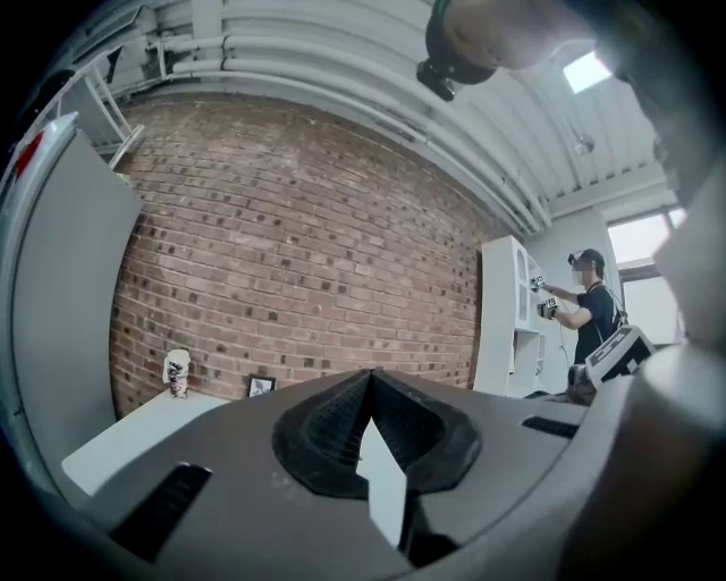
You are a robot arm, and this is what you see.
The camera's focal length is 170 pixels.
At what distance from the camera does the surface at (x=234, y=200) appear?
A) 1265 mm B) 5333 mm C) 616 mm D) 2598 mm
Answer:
C)
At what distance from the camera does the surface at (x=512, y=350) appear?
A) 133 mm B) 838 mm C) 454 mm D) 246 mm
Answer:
B)
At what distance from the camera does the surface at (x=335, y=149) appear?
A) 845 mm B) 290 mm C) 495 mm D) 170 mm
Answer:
A)
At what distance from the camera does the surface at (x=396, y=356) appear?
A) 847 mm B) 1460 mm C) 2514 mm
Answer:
A)
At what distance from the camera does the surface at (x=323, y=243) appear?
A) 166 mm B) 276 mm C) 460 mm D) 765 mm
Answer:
D)
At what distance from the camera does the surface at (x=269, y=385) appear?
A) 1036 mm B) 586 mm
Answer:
B)
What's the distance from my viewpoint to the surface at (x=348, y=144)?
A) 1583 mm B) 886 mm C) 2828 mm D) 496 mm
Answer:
B)
